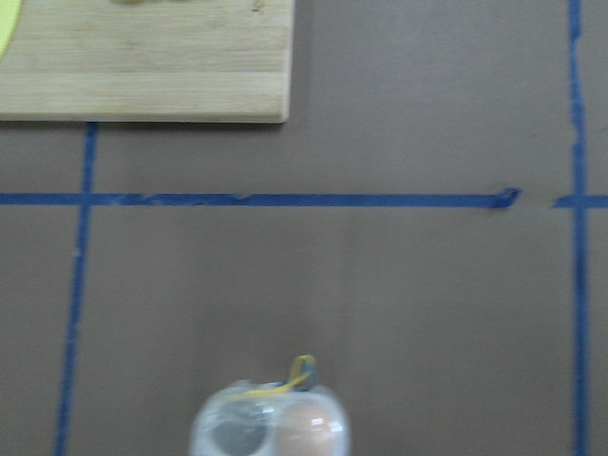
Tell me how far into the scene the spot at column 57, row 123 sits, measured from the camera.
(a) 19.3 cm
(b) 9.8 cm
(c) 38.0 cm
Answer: c
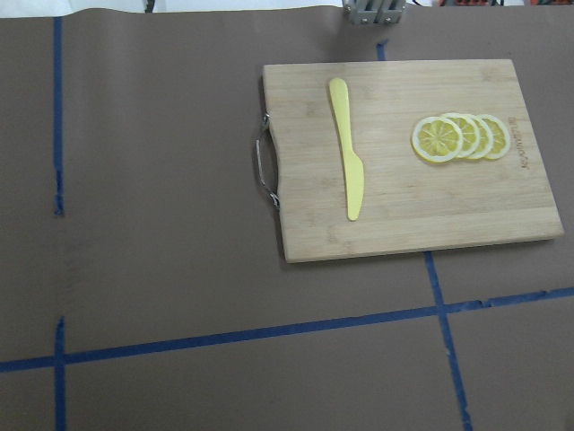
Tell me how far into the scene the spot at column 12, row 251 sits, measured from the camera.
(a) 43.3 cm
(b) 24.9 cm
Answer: a
